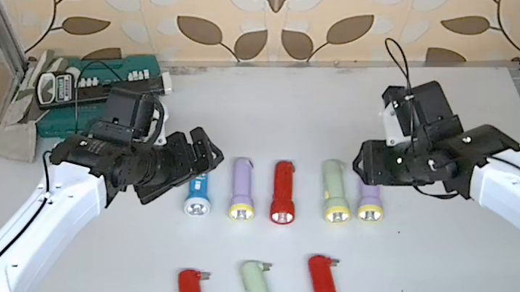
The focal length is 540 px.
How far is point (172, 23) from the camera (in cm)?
117.8
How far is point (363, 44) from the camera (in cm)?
121.4
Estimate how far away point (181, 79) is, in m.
1.208
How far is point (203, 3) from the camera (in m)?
1.134
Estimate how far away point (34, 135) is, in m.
1.055
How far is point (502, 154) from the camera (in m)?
0.588
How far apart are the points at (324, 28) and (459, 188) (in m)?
0.645
